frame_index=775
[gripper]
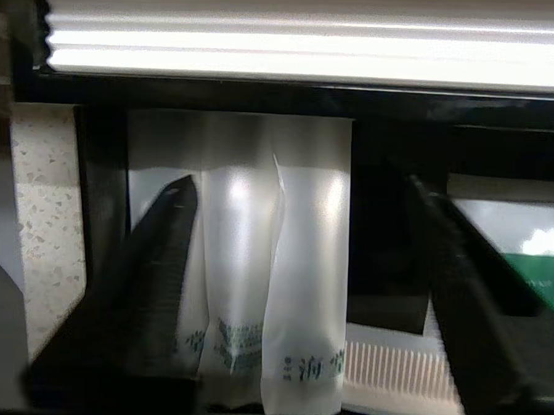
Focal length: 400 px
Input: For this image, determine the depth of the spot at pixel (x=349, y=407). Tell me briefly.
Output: Approximately 15.9 cm.
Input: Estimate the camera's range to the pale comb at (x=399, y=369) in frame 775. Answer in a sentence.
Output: I'd estimate 15.2 cm.
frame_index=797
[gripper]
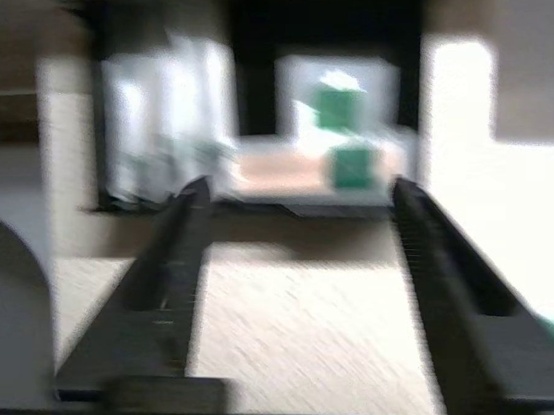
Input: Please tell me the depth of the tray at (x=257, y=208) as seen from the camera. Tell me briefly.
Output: Depth: 27.0 cm.
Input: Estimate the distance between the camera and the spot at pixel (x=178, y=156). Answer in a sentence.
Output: The depth is 25.8 cm.
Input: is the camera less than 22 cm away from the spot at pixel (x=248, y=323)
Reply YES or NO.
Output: NO
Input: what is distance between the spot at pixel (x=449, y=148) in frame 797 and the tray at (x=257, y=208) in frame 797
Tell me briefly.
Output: Close to 13.5 cm.
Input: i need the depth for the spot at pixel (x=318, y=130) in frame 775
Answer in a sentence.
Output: It's about 12.4 cm away.
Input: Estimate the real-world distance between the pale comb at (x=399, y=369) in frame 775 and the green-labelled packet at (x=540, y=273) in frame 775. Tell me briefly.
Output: 6.2 cm
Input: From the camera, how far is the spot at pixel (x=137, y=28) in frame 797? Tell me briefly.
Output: 24.9 cm, roughly.
